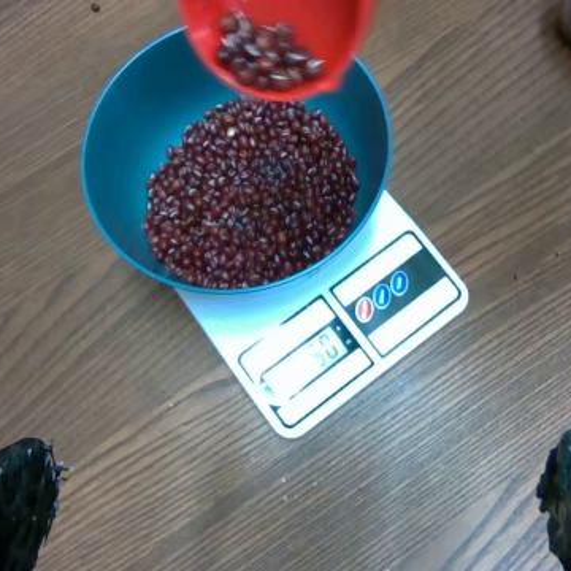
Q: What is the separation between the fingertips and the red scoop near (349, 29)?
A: Something like 136 millimetres.
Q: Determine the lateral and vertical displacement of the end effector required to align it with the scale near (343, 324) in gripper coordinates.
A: The alignment correction needed for the scale near (343, 324) in the gripper's own frame is 24 millimetres to the right and 95 millimetres down.
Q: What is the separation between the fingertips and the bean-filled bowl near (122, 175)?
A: Something like 261 millimetres.
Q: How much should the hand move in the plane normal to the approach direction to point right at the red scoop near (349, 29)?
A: Move 14 millimetres to the right and 74 millimetres up.
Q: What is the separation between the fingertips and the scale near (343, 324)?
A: Something like 236 millimetres.
